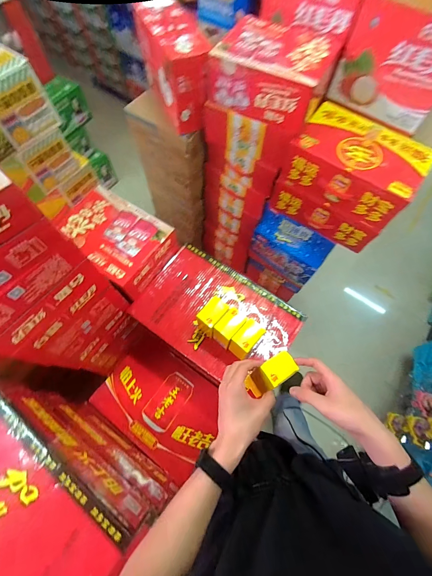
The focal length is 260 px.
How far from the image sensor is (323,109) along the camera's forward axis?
746mm

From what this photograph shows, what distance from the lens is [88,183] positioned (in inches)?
28.21

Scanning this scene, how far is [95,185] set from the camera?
730mm

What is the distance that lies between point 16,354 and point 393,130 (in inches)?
40.20

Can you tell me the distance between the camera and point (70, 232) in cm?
68.2

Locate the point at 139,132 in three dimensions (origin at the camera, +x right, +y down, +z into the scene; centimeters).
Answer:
(-27.8, -56.2, 94.4)

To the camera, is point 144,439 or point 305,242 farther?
point 305,242

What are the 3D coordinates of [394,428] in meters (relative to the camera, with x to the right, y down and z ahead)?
(0.748, 0.590, 1.091)

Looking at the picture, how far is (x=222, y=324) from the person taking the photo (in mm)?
584

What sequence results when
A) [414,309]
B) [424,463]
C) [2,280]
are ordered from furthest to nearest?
[414,309] > [424,463] > [2,280]

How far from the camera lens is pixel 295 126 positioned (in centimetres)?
67.5

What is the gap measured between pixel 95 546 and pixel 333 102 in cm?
112.7

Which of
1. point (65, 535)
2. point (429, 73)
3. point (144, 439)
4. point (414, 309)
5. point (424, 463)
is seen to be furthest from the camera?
point (414, 309)

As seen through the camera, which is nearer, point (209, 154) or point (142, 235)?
point (142, 235)

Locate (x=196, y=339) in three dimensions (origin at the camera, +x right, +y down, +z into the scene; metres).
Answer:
(-0.051, 0.131, 0.669)

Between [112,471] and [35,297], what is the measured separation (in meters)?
0.398

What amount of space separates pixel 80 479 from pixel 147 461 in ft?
1.061

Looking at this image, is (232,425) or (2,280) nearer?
(2,280)

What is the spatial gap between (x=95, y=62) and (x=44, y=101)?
227.8cm

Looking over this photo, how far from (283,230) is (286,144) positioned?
321 mm

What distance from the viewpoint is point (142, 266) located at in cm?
66.0

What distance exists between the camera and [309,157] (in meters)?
0.708

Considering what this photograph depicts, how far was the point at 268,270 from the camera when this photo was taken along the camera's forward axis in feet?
4.093
